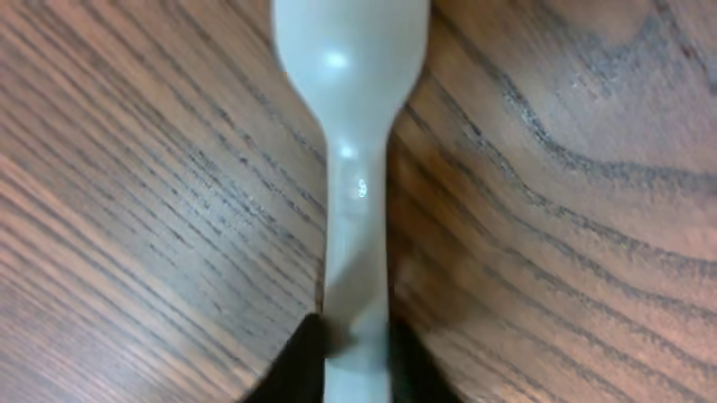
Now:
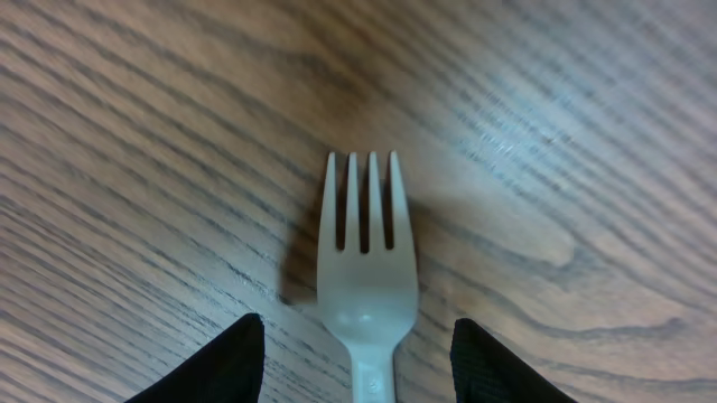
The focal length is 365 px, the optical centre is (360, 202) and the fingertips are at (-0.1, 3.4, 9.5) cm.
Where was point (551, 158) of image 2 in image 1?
out of view
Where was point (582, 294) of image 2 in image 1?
[624, 102]
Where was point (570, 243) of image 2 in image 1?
[644, 6]
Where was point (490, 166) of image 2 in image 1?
out of view
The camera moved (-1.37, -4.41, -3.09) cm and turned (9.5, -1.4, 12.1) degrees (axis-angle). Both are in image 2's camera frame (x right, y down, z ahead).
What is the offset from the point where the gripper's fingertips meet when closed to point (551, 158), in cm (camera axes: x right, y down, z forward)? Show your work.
Same point in image 1: out of view, so can't triangulate
Depth ≈ 9.2 cm
Right of the camera = (x − centre x) × depth ÷ focal length = (551 − 360) × 9.2 ÷ 365 = 4.8 cm
Down from the camera = (y − centre y) × depth ÷ focal length = (158 − 202) × 9.2 ÷ 365 = -1.1 cm
Offset = (right, down, depth) − fingertips = (4.8, -1.1, 9.2) − (-0.1, 3.4, 9.5) = (4.9, -4.5, -0.3) cm
Between the fingers? no
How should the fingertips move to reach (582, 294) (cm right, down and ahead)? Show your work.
Same point in image 1: (624, 102)
Lens distortion: small
With the camera's turn undone = (624, 102) rotated by (-9.5, 1.4, -12.1) degrees = (606, 111)
Parallax in y = 111 − 294 = -183 px
Pixels from centre = 111 − 202 = -91 px
Depth = (focal length × move down − pixels from centre × move ahead) ÷ parallax = (365 × (-4.41) − (-91) × (-3.09)) ÷ (-183) = (-1609.65 − 281.19) ÷ (-183) = -1890.84 ÷ (-183) = 10.3 cm
Right of the camera = (x − centre x) × depth ÷ focal length = (582 − 360) × 10.3 ÷ 365 = 6.3 cm
Down from the camera = (y − centre y) × depth ÷ focal length = (294 − 202) × 10.3 ÷ 365 = 2.6 cm
Offset = (right, down, depth) − fingertips = (6.3, 2.6, 10.3) − (-0.1, 3.4, 9.5) = (6.4, -0.8, 0.8) cm
Between the fingers? no
